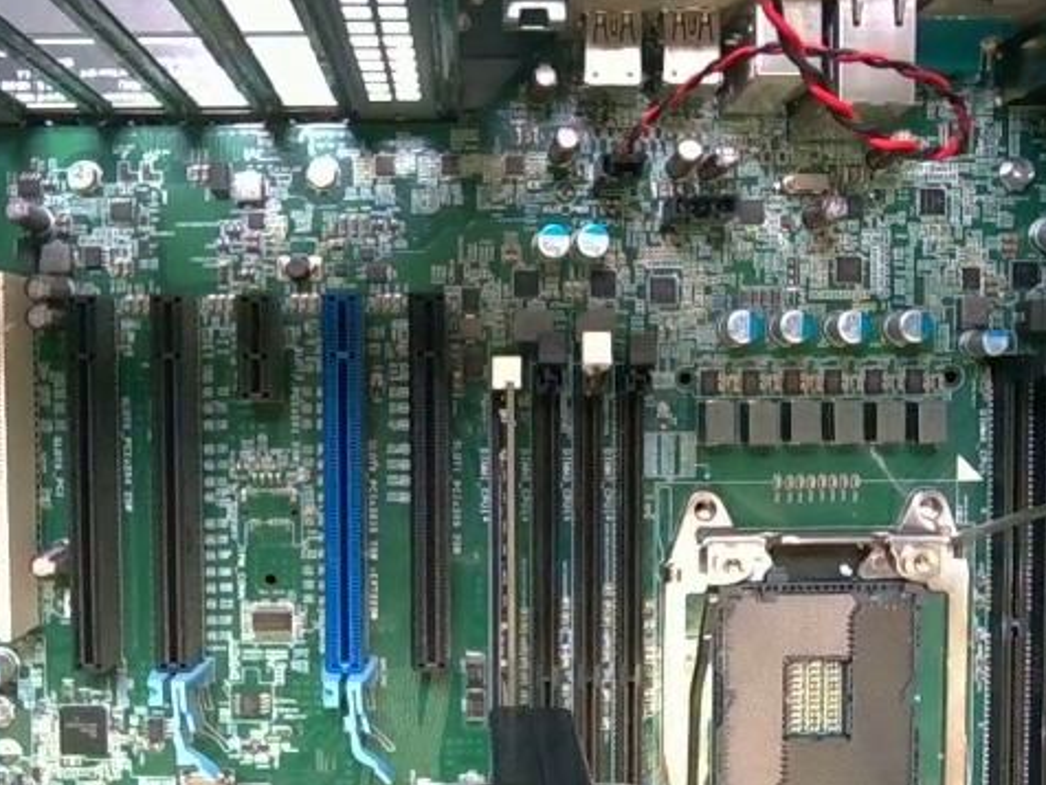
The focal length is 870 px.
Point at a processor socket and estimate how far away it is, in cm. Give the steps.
Location: (818, 693)
Edges: (662, 676), (970, 676)
Size in pixels = 970 - 662 = 308 px
Real size: about 7.8 cm
Distance from the camera = focal length * real size / size in pixels = 870 * 7.8 / 308 = 22.0 cm
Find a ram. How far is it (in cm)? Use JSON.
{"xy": [504, 535], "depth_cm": 21.2}
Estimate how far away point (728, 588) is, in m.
0.211
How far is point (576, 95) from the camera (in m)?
0.210
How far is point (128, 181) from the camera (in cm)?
21.1
